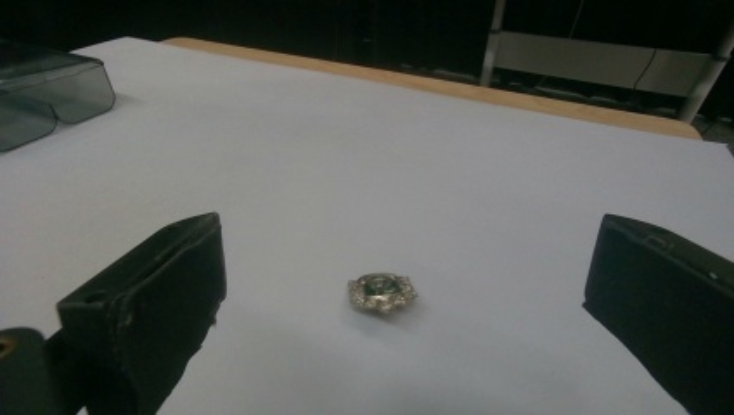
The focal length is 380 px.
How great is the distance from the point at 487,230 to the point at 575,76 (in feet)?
5.171

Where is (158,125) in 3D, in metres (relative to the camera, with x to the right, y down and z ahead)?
(-0.201, -0.079, 0.362)

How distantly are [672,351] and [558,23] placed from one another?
6.277 ft

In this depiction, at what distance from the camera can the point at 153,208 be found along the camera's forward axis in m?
0.261

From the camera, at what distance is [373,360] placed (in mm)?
175

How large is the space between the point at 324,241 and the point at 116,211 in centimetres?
14.9

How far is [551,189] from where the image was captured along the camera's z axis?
0.281 meters

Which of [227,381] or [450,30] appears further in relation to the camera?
[450,30]

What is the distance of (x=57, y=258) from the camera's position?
0.738ft

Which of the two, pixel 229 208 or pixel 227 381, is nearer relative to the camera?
pixel 227 381

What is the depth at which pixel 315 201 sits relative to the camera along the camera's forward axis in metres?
0.269

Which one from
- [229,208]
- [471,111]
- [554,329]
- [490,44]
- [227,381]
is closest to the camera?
[227,381]

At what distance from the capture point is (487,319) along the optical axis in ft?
0.632

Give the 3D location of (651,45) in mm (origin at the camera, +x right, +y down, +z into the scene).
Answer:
(1180, -667, 1543)

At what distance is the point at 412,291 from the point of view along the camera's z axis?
0.193 meters

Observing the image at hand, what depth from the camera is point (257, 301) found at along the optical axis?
0.659 ft

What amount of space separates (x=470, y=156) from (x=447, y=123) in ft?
0.203

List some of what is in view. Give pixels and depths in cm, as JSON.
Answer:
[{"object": "jewel", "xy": [383, 293], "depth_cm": 18.8}]
